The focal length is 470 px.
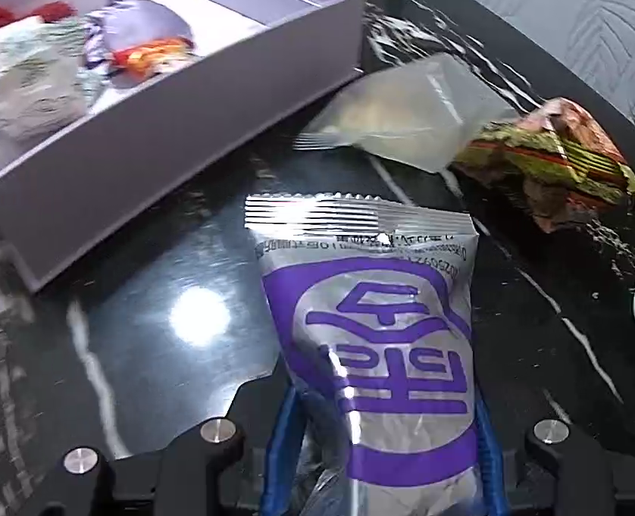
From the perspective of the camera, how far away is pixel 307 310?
94mm

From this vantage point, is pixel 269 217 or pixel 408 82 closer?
pixel 269 217

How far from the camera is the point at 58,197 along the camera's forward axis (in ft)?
0.527

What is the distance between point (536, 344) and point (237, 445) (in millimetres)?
137

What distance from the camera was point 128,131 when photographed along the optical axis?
17.0 centimetres

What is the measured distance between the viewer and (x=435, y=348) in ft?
0.289

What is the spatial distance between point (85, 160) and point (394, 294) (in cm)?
13.2

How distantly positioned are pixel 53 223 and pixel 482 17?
363 millimetres

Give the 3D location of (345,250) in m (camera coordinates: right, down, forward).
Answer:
(0.006, -0.002, 0.107)

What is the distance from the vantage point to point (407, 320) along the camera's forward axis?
91mm

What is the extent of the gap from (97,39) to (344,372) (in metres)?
0.288

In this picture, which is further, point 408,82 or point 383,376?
point 408,82

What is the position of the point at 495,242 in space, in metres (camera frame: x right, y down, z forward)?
(0.081, -0.006, 0.202)

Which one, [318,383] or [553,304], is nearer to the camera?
[318,383]

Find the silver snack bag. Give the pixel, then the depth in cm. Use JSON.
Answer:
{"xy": [382, 392], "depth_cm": 7.9}

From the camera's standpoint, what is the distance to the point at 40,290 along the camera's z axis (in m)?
0.175

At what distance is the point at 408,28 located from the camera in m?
0.316

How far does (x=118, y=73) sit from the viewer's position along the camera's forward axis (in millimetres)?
254
